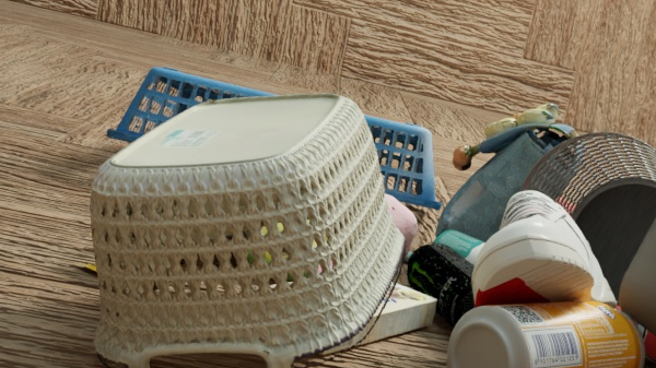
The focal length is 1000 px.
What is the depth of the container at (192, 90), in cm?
117.9
